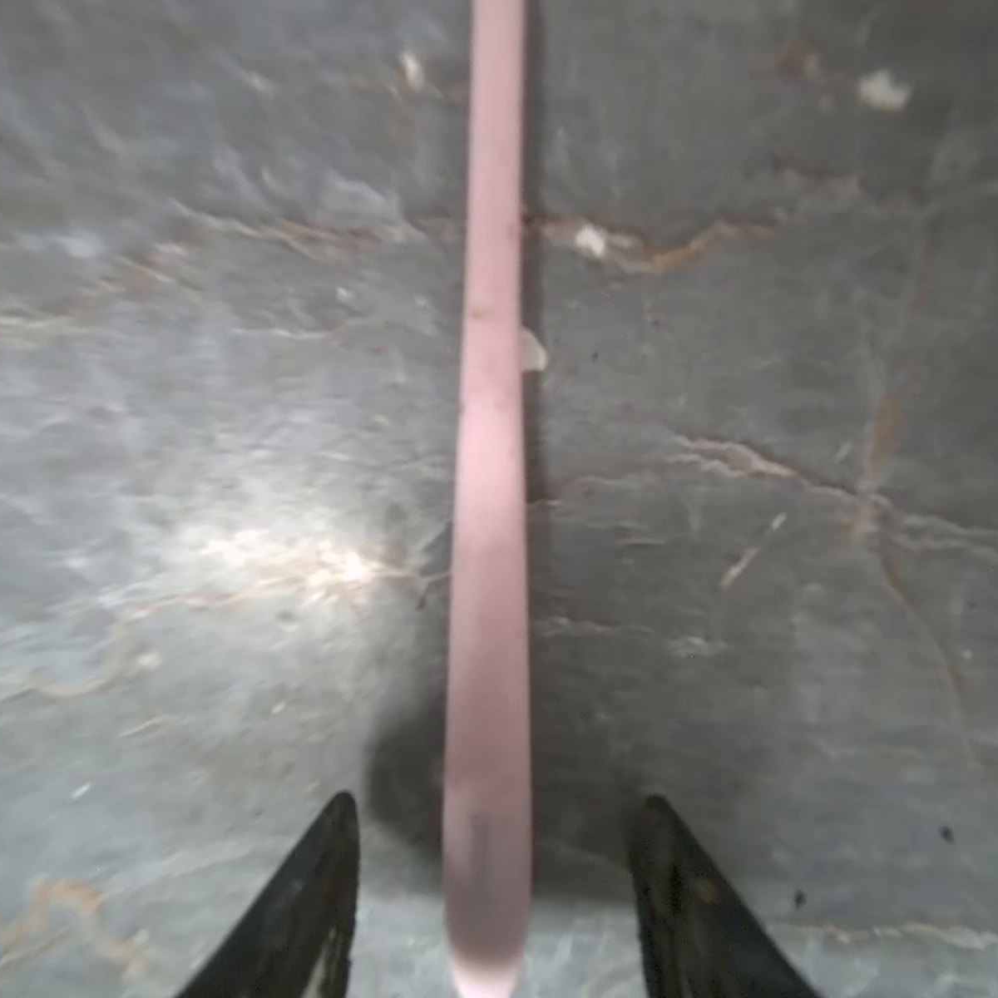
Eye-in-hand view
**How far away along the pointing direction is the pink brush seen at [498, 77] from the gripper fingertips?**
2.6 cm

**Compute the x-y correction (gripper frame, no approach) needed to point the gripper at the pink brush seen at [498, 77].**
left 0.2 cm; up 10.1 cm

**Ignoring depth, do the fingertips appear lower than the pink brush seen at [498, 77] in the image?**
yes

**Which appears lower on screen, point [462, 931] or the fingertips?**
point [462, 931]

